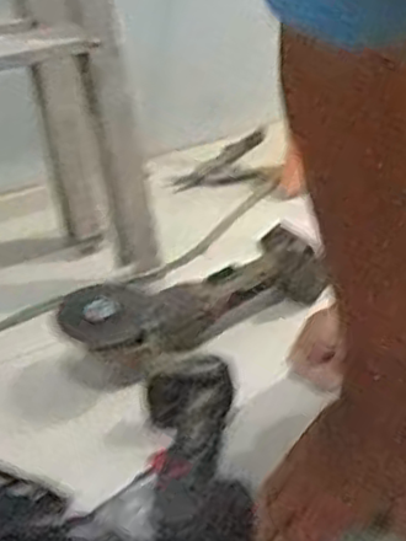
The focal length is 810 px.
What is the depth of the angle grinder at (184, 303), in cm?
91.3
